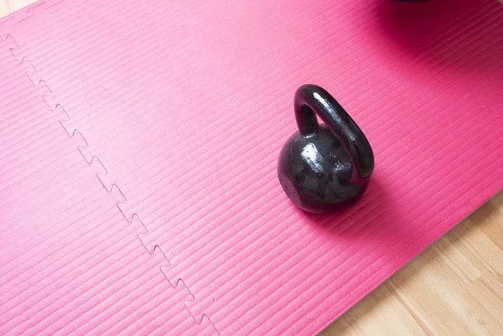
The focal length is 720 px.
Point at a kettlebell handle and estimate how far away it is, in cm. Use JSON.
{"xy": [337, 125], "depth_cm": 100.7}
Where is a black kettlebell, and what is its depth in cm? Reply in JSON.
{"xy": [324, 155], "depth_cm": 108.0}
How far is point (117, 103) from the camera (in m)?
1.27
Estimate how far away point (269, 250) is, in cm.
115.2
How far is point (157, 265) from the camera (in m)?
1.15
